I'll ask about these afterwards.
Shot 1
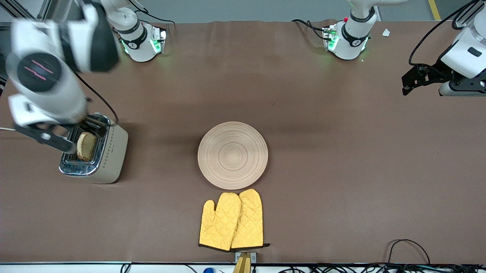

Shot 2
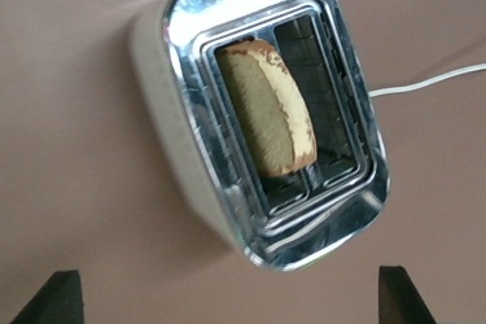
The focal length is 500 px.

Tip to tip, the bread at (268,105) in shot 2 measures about 103 mm.
